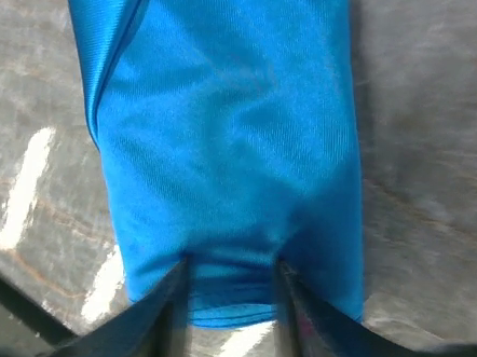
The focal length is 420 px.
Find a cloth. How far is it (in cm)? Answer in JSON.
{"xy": [230, 114], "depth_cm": 12.9}
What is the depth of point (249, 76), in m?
0.124
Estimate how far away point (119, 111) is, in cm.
13.8
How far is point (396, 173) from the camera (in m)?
0.131
